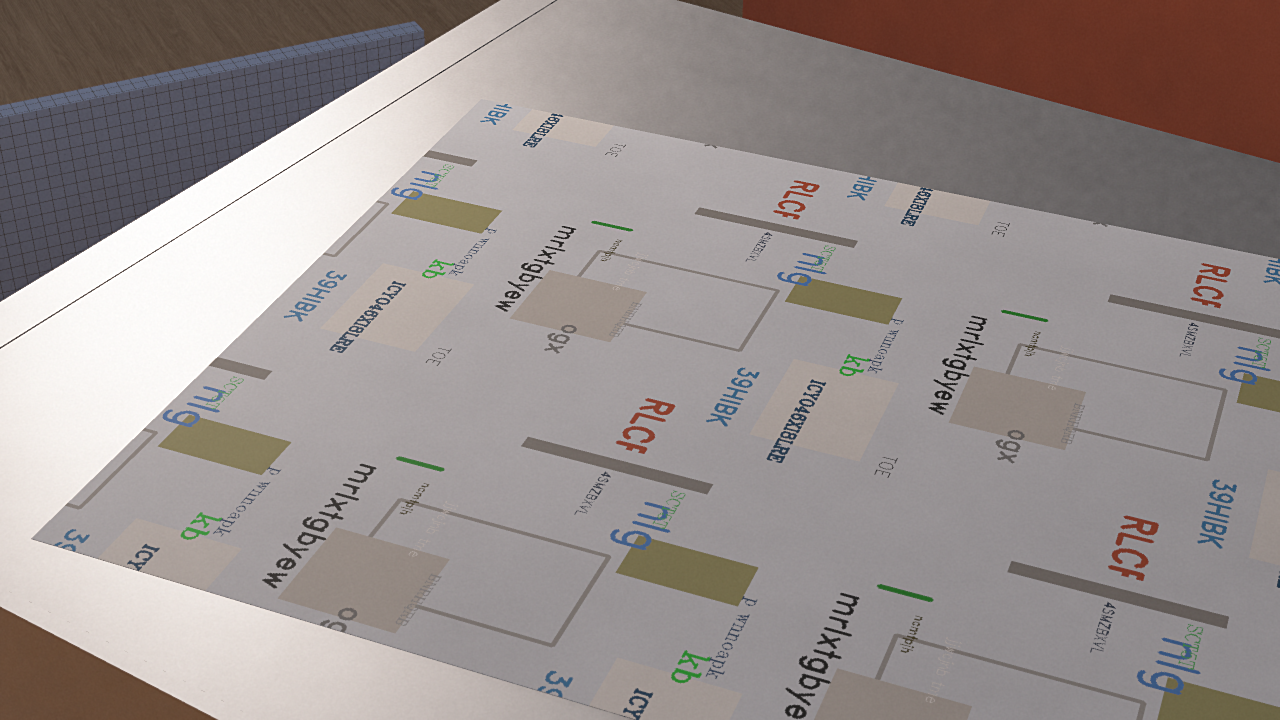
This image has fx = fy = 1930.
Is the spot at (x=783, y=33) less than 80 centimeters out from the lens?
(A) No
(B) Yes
(B) Yes
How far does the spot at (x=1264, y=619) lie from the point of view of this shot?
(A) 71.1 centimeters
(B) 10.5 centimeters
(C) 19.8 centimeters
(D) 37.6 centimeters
(D) 37.6 centimeters
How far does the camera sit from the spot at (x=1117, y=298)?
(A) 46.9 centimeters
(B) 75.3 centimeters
(A) 46.9 centimeters
